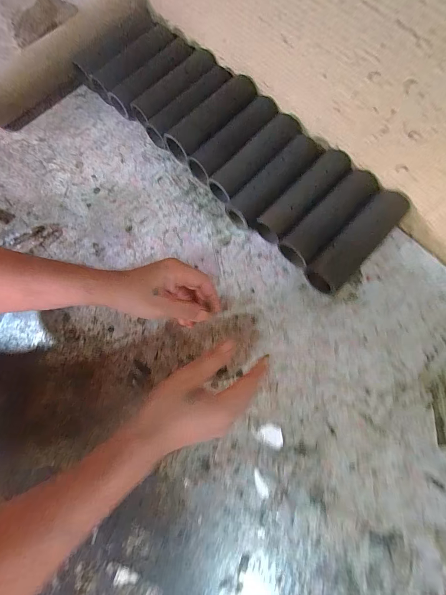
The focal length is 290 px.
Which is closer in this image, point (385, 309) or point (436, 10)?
point (436, 10)

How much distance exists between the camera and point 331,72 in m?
0.390

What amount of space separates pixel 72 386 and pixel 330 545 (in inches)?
15.47

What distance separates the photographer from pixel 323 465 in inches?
15.03

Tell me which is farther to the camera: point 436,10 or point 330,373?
point 330,373

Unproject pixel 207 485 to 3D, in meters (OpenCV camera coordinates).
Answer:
(-0.019, 0.242, 0.386)

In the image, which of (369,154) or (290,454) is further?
(369,154)

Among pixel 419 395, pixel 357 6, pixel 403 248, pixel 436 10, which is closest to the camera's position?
pixel 436 10

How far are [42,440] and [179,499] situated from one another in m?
0.204

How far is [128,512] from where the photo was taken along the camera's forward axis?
0.379m

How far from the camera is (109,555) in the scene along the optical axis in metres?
0.369

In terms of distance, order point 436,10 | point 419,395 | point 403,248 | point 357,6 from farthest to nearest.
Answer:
point 403,248 → point 419,395 → point 357,6 → point 436,10

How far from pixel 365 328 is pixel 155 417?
0.323 metres

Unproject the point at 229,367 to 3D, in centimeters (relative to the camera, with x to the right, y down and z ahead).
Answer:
(1.0, 9.9, 41.7)

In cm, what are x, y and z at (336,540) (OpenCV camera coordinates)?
(13.9, 29.3, 36.1)

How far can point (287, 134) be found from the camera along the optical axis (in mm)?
476

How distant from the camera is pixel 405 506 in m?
0.364

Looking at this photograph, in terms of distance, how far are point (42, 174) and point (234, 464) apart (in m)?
0.577

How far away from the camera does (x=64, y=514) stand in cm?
22.9

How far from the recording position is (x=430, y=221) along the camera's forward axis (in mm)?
423

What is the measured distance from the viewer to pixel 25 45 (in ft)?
1.796

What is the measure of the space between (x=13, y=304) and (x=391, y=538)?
0.511m

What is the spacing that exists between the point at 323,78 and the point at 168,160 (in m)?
0.281
